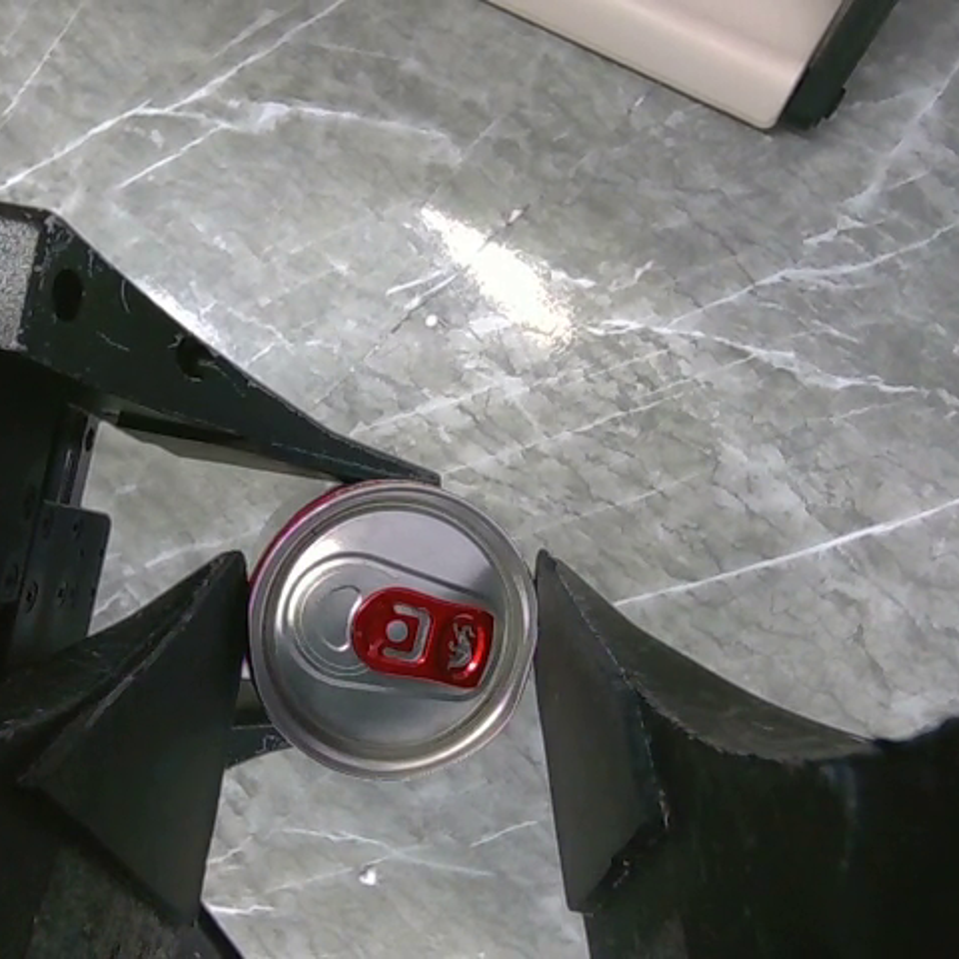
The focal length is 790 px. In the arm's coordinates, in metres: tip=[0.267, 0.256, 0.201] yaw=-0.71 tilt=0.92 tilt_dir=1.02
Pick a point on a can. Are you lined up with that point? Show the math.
Can: pixel (390, 594)
Going straight down, the gripper lands at: (388, 572)
Gap right in the picture: about 0.003 m
Gap up in the picture: about -0.003 m
Picture right, in the arm's axes = (cos(yaw), sin(yaw)) = (cos(-0.71), sin(-0.71)) = (0.758, -0.652)
Picture up, in the arm's axes = (-sin(yaw), cos(yaw)) = (0.652, 0.758)
Move = gap right * picture right + gap up * picture up = 0.003 * (0.758, -0.652) + (-0.003) * (0.652, 0.758) = (0.000, -0.004) m
Goal = tip + move = (0.267, 0.256) + (0.000, -0.004) = (0.267, 0.252) m
Length of the move = sqrt(0.000^2 + (-0.004)^2) = 0.004 m
Lined up (within 0.02 m)? 0.004 < 0.02, so yes
